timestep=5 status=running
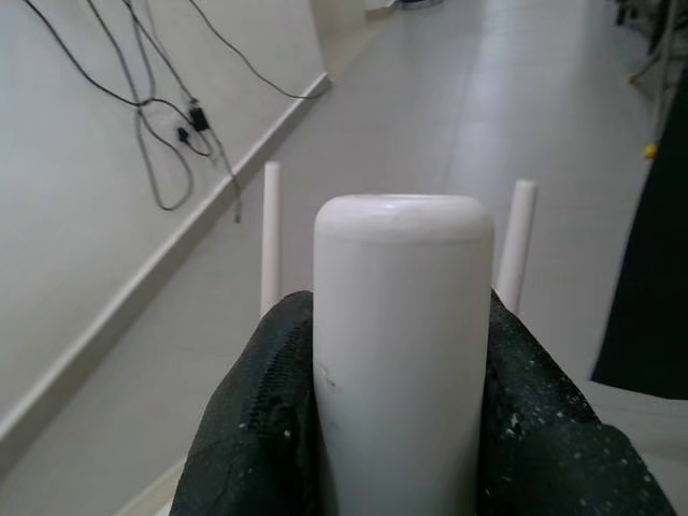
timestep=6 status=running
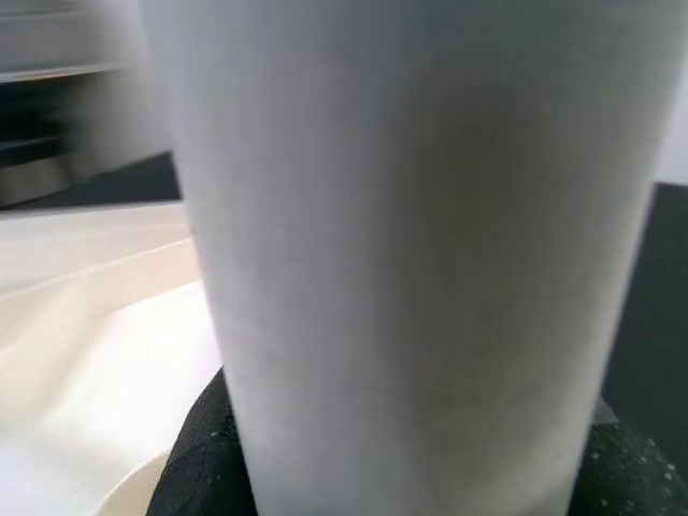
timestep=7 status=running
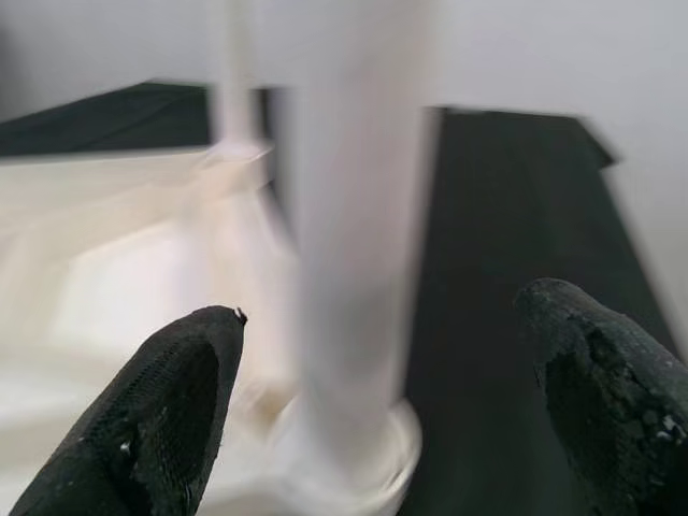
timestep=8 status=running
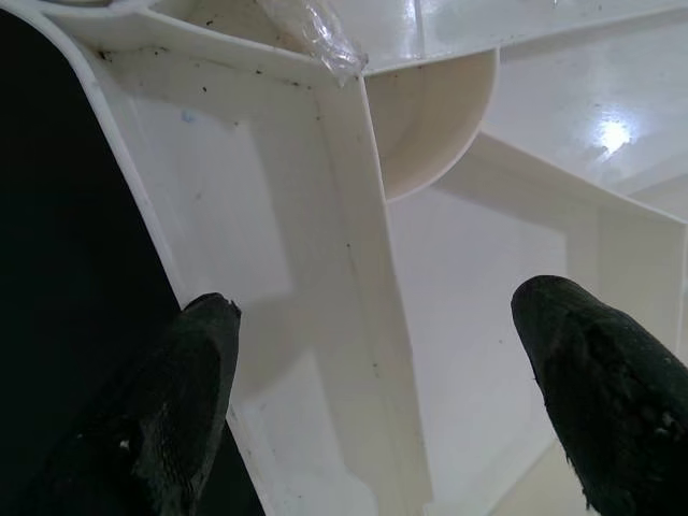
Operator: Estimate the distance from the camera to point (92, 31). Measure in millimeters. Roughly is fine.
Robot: 86
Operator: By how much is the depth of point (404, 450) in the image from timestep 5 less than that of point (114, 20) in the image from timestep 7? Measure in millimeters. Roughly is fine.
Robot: 724
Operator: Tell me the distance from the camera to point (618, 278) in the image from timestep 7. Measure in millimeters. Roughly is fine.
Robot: 305
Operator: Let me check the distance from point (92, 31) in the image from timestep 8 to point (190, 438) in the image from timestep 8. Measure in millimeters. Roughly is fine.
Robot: 80
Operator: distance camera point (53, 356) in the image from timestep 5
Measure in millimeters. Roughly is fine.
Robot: 877
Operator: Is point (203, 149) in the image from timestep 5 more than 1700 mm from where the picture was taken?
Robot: no
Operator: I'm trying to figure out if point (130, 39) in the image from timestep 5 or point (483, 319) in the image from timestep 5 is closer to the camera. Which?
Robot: point (483, 319) in the image from timestep 5
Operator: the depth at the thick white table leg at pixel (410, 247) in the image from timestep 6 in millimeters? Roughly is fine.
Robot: 53
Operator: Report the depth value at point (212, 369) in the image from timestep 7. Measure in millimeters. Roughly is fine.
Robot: 83
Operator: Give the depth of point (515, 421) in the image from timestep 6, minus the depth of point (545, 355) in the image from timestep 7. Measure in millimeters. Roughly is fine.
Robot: -28
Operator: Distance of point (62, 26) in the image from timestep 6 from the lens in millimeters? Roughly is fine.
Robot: 851
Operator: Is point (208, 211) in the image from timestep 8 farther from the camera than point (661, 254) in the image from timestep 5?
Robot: no
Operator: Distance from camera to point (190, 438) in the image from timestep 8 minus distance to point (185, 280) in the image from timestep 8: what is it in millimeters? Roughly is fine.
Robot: -33
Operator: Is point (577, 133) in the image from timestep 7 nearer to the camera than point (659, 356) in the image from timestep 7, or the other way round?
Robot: point (659, 356) in the image from timestep 7
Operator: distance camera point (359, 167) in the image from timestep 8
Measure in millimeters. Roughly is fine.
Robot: 128
